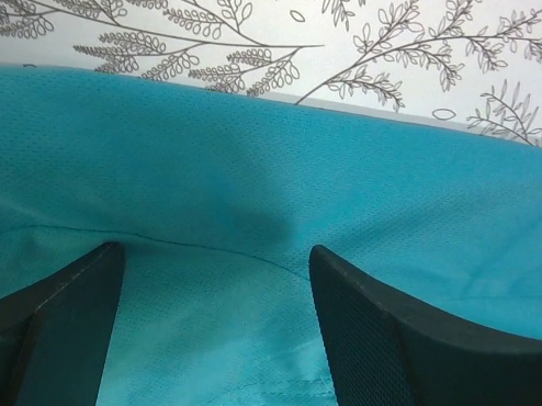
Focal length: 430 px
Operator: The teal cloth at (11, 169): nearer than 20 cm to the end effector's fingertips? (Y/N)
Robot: Y
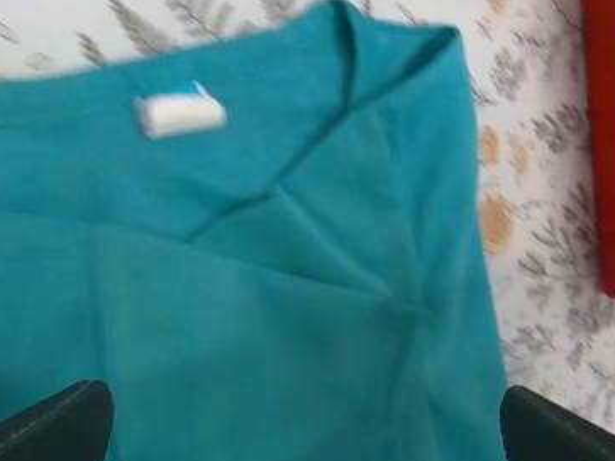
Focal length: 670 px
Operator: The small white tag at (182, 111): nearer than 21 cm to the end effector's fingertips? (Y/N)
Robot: Y
